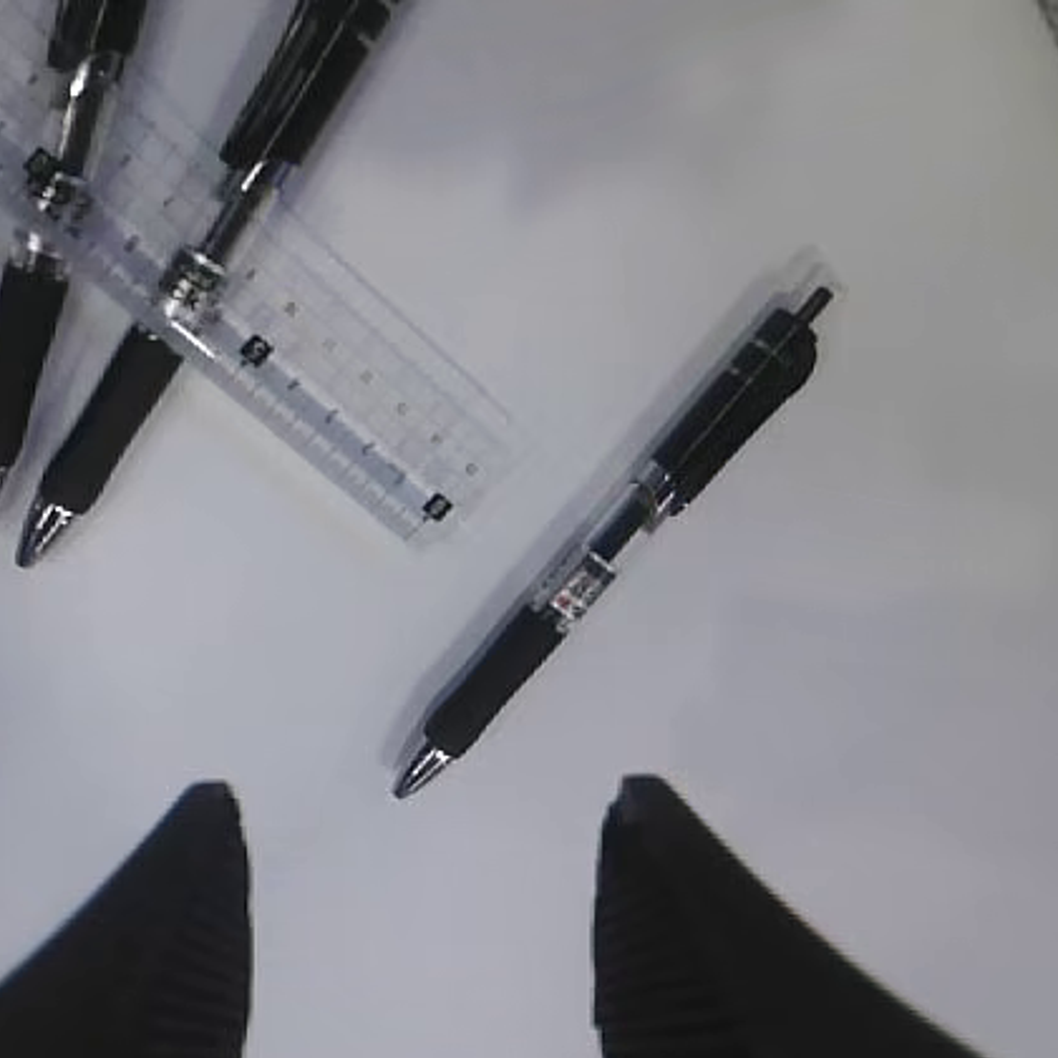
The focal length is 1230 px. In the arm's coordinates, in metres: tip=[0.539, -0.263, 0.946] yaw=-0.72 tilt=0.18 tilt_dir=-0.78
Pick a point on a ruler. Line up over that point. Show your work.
Ruler: at (356, 424)
Going straight down, the gripper lands at: (273, 383)
Offset right in the image ≈ 0.017 m
Offset up in the image ≈ -0.010 m
Image right, in the arm's axes = (cos(yaw), sin(yaw)) = (cos(-0.72), sin(-0.72)) = (0.752, -0.659)
Image up, in the arm's axes = (-sin(yaw), cos(yaw)) = (0.659, 0.752)
Move = offset right · image right + offset up · image up = 0.017 · (0.752, -0.659) + (-0.010) · (0.659, 0.752) = (0.006, -0.019) m
New position = tip + move = (0.539, -0.263) + (0.006, -0.019) = (0.545, -0.282) m
Distance to move = √(0.006² + (-0.019)²) = 0.01992 m
Lined up before the move (within 0.02 m)? 0.01992 < 0.02, so yes
